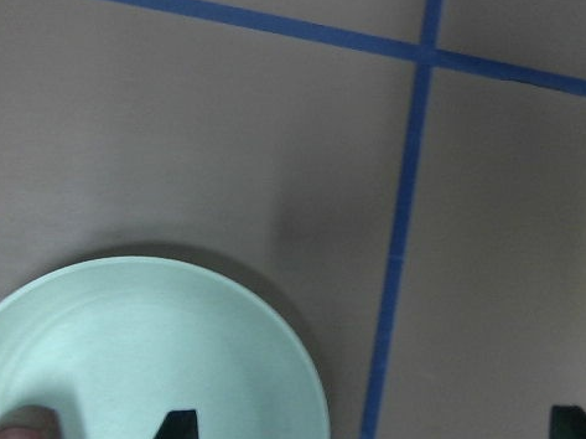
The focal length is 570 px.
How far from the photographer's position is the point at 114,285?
0.313 metres

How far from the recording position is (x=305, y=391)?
316mm

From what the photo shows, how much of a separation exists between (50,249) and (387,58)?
0.703 ft

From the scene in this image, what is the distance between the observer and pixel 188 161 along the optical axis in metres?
0.320

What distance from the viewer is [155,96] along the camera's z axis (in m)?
0.317

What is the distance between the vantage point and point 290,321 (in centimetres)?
33.1

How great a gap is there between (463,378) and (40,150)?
274 millimetres

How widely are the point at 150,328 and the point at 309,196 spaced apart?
114mm

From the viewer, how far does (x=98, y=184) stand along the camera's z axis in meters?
0.318

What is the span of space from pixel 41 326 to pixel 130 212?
0.076 meters

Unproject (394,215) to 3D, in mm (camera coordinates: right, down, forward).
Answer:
(59, -3, 331)

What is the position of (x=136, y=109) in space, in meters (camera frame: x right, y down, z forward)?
(-0.085, -0.060, 0.316)

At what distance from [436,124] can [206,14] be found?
143 mm

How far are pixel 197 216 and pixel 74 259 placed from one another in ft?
0.229

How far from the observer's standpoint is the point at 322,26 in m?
0.320

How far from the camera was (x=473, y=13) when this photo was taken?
32.5 cm

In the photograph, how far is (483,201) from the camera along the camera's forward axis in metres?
0.334

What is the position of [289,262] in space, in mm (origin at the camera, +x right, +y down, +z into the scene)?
(-2, 24, 328)

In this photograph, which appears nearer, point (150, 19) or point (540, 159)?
point (150, 19)
